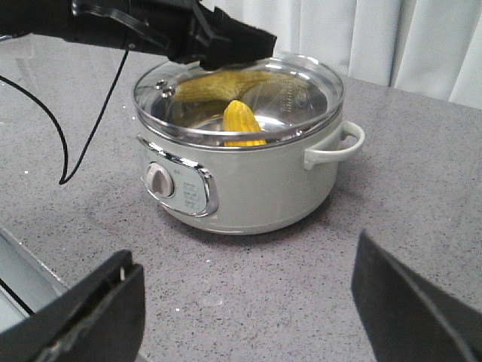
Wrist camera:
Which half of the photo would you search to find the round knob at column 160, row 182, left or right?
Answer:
left
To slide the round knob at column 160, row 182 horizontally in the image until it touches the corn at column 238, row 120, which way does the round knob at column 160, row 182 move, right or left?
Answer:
right
